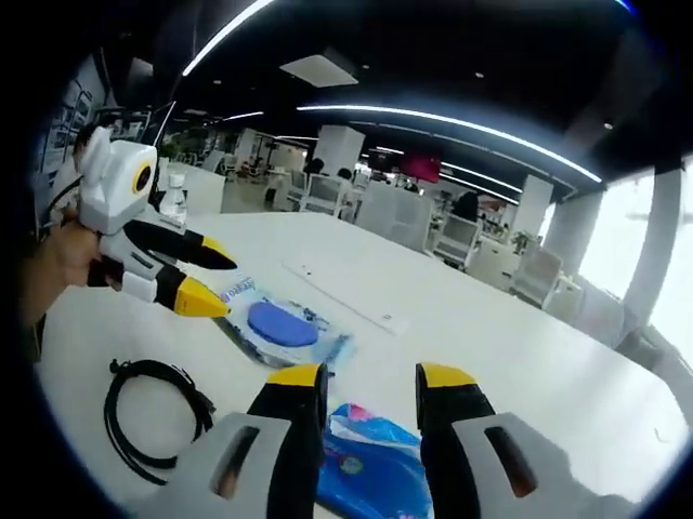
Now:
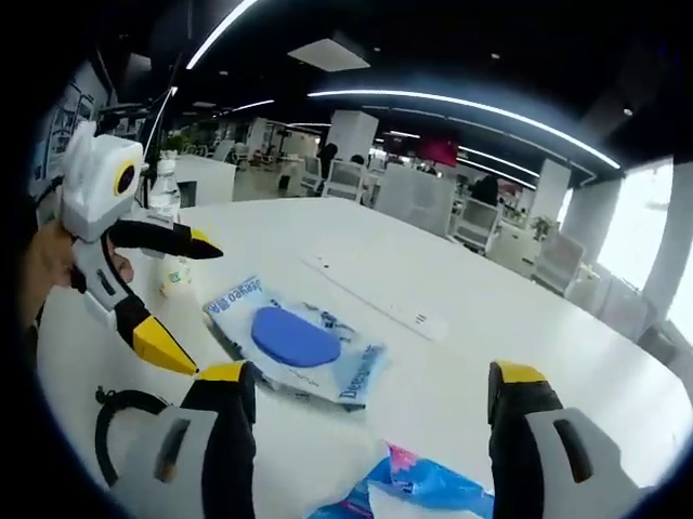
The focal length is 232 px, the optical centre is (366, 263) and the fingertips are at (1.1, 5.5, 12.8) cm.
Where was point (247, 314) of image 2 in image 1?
[244, 306]
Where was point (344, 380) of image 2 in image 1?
[320, 356]
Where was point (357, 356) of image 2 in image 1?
[331, 341]
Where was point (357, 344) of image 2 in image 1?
[332, 333]
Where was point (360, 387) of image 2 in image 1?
[331, 361]
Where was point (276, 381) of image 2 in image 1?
[268, 354]
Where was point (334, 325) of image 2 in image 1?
[313, 319]
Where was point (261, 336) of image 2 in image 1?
[256, 323]
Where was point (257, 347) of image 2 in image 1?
[252, 330]
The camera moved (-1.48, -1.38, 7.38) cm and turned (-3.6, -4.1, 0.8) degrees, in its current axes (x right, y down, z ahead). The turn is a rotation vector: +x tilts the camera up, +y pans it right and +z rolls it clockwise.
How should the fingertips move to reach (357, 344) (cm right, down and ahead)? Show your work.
Match in image 1: (332, 333)
Lens distortion: small
Corrected for the turn = (332, 333) rotated by (3.6, 4.1, -0.8) degrees = (350, 317)
Parallax in y = 317 − 344 = -27 px
Pixels from centre = 317 − 263 = 54 px
Depth = (focal length × move down − pixels from centre × move ahead) / parallax = (232 × (-1.38) − 54 × 7.38) / (-27) = (-320.16 − 398.52) / (-27) = -718.68 / (-27) = 26.6 cm
Right of the camera ≈ -1.0 cm
Down from the camera ≈ 9.7 cm
Offset = (right, down, depth) − fingertips = (-1.0, 9.7, 26.6) − (1.1, 5.5, 12.8) = (-2.1, 4.2, 13.8) cm
Between the fingers? no
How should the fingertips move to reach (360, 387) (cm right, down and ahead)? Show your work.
Match in image 1: (331, 361)
Lens distortion: too large to triangulate
Depth ≈ 18.5 cm
Right of the camera ≈ -0.5 cm
Down from the camera ≈ 11.1 cm
Offset = (right, down, depth) − fingertips = (-0.5, 11.1, 18.5) − (1.1, 5.5, 12.8) = (-1.6, 5.6, 5.7) cm
Between the fingers? no
